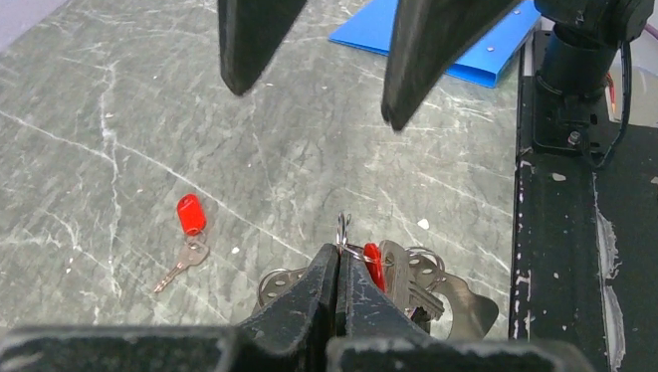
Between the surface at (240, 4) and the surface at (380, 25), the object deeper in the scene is the surface at (380, 25).
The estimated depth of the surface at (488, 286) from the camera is 31.3 cm.
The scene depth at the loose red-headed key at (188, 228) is 38.3 cm.
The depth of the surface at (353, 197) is 38.8 cm.
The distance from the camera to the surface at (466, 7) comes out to 13.8 cm.
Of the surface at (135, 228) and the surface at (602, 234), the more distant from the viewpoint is the surface at (135, 228).
